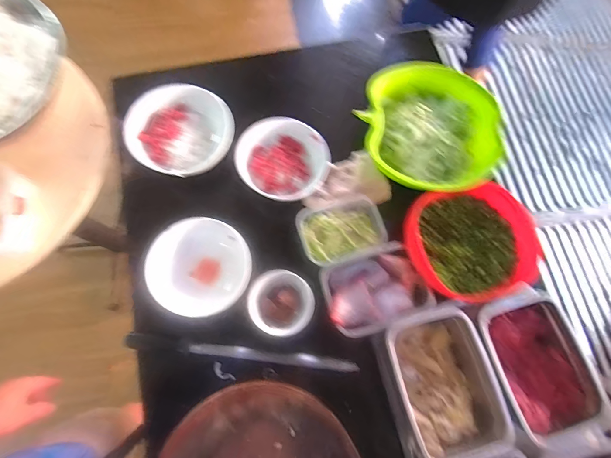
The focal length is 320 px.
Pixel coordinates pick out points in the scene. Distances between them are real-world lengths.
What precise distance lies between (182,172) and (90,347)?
0.99m

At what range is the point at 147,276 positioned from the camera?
53.6 cm

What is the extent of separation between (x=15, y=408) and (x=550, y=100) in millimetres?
2196

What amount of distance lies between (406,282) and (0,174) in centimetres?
70.3

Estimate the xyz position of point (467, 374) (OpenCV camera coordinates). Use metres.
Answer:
(0.277, 0.250, 0.555)

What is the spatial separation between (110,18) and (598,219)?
2.56 m

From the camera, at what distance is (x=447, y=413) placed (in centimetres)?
52.6

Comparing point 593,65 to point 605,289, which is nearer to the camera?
point 605,289

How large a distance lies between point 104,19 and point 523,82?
2183mm

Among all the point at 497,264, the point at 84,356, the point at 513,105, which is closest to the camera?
the point at 497,264

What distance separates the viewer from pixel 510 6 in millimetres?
1118

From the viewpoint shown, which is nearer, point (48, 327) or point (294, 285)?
point (294, 285)

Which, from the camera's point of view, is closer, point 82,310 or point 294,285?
point 294,285

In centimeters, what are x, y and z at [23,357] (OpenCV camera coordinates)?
(-102.8, 47.1, 116.5)

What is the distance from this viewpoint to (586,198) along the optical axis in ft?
4.82

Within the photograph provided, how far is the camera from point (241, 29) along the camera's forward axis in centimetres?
173.1

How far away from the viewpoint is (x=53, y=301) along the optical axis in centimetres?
126.2

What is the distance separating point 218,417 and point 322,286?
265 millimetres

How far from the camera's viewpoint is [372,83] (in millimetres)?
654

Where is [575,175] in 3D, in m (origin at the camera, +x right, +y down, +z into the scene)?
(1.250, -0.249, 1.514)

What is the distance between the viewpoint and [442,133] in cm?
64.6

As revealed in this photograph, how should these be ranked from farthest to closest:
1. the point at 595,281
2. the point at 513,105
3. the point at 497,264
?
the point at 513,105
the point at 595,281
the point at 497,264

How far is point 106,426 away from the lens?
0.60m
